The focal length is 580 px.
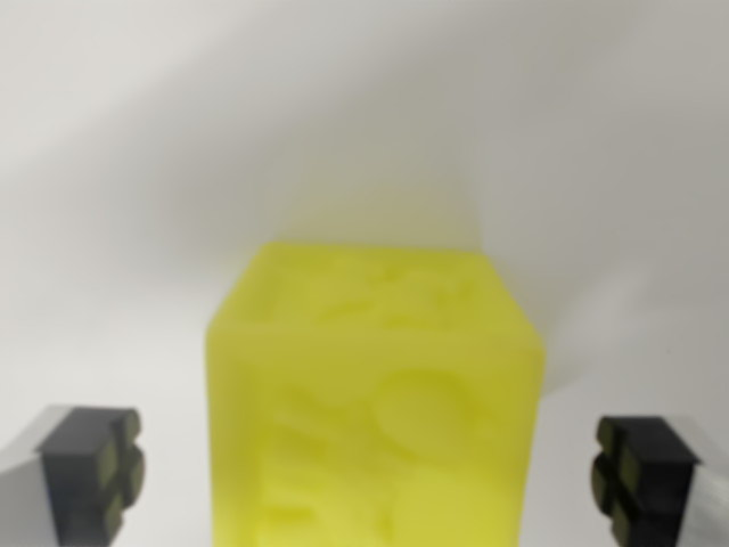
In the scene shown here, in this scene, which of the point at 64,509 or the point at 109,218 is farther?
the point at 109,218

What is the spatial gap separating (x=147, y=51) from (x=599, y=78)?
0.099 meters

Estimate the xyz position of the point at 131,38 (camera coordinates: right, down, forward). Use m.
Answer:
(-0.052, -0.051, 0.125)

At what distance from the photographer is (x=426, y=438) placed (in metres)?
0.098

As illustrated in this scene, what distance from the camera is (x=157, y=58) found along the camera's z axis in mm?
126

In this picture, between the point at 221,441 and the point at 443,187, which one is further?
the point at 443,187

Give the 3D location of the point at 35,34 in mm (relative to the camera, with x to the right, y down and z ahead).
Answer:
(-72, -52, 124)

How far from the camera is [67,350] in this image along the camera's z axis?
0.146 metres

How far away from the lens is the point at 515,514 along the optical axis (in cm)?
10.2

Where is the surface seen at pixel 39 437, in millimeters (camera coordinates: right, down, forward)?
(-52, 25, 91)

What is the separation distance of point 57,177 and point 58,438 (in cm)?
6.8

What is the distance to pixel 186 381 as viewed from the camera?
14.9 cm

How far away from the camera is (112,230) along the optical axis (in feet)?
0.450

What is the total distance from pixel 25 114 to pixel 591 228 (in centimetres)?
13.2

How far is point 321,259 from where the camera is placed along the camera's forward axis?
0.130 m

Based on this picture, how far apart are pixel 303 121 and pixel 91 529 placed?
0.291ft

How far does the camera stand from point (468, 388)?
9.6 centimetres

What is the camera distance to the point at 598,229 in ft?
0.452

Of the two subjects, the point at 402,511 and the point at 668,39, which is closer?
the point at 402,511

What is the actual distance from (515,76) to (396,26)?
0.028m

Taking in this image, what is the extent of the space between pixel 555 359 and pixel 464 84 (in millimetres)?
72
